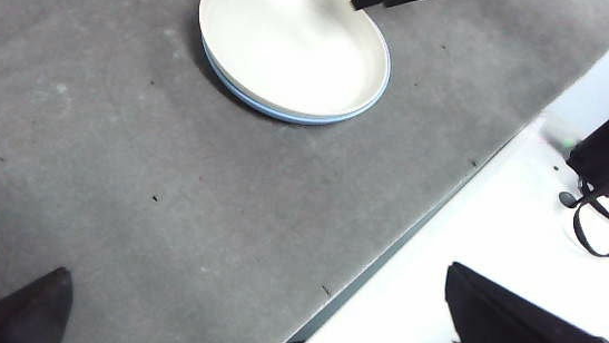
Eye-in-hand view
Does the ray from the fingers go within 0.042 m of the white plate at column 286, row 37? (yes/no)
yes
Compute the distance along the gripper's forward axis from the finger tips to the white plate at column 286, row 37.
Still 0.443 m.
